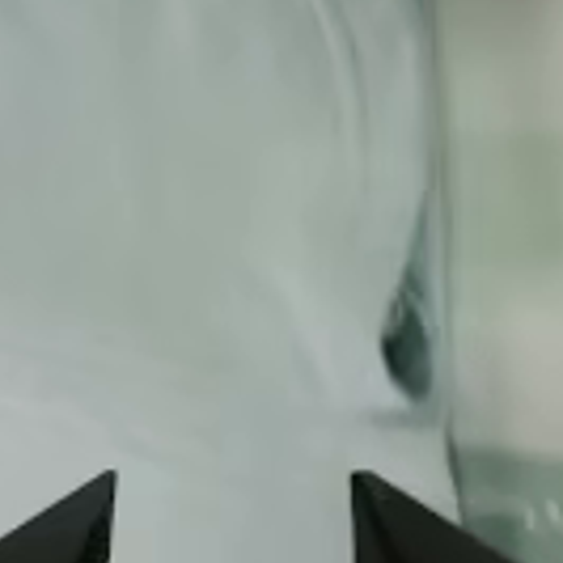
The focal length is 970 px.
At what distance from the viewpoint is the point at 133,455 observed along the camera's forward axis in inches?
12.85

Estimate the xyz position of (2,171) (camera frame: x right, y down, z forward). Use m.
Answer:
(-0.082, -0.032, 0.280)

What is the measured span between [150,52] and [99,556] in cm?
12.0

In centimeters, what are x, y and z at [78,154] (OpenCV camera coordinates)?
(-5.5, -3.5, 26.2)

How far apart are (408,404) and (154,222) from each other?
8.4 cm

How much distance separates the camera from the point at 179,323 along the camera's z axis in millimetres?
280

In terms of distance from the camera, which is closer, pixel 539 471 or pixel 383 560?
pixel 383 560

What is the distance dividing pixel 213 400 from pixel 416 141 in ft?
0.377

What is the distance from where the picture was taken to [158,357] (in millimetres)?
294

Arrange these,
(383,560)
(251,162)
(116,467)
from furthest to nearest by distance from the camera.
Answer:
1. (116,467)
2. (251,162)
3. (383,560)

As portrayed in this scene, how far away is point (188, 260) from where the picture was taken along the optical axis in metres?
0.265

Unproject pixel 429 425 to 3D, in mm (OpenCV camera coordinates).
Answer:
(39, 38, 255)

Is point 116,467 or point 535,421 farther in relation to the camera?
point 116,467

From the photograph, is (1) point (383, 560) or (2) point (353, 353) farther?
(2) point (353, 353)

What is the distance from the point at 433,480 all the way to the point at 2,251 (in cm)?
14.9

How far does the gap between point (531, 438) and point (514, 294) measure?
0.137ft

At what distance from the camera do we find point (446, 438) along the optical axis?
0.255m

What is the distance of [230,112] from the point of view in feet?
0.755

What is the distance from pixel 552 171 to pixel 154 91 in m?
0.096

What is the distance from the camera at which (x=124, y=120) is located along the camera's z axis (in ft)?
0.810

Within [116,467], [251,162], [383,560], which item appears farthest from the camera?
[116,467]

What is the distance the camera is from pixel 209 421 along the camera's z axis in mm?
298

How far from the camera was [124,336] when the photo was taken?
29.6 cm
